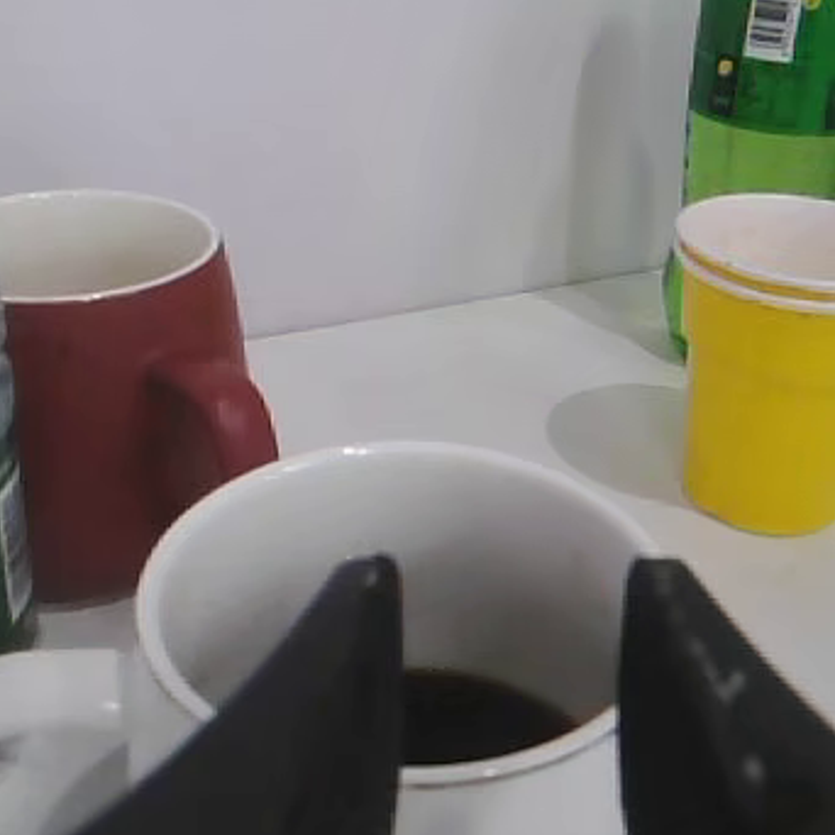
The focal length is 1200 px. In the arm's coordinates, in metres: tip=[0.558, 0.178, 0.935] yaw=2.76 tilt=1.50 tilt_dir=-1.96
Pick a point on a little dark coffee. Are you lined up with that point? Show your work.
Little dark coffee: pixel (460, 716)
Where the gripper would land if it went straight down: below the picture
Error right in the picture ≈ -0.004 m
Error up in the picture ≈ 0.075 m
Picture right, in the arm's axes = (cos(yaw), sin(yaw)) = (cos(2.76), sin(2.76)) = (-0.928, 0.372)
Picture up, in the arm's axes = (-sin(yaw), cos(yaw)) = (-0.372, -0.928)
Move = error right · picture right + error up · picture up = -0.004 · (-0.928, 0.372) + 0.075 · (-0.372, -0.928) = (-0.024, -0.071) m
Goal = tip + move = (0.558, 0.178) + (-0.024, -0.071) = (0.534, 0.107) m
Length of the move = √((-0.024)² + (-0.071)²) = 0.075 m
Lined up (within 0.02 m)? 0.075 ≥ 0.02, so no
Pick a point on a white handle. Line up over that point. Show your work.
White handle: pixel (13, 694)
Where the gripper would land if it went straight down: below the picture
Error right in the picture ≈ -0.068 m
Error up in the picture ≈ 0.038 m
Picture right, in the arm's axes = (cos(yaw), sin(yaw)) = (cos(2.76), sin(2.76)) = (-0.928, 0.372)
Picture up, in the arm's axes = (-sin(yaw), cos(yaw)) = (-0.372, -0.928)
Move = error right · picture right + error up · picture up = -0.068 · (-0.928, 0.372) + 0.038 · (-0.372, -0.928) = (0.049, -0.061) m
Goal = tip + move = (0.558, 0.178) + (0.049, -0.061) = (0.607, 0.117) m
Length of the move = √(0.049² + (-0.061)²) = 0.078 m
Lined up before the move (within 0.02 m)? 0.078 ≥ 0.02, so no
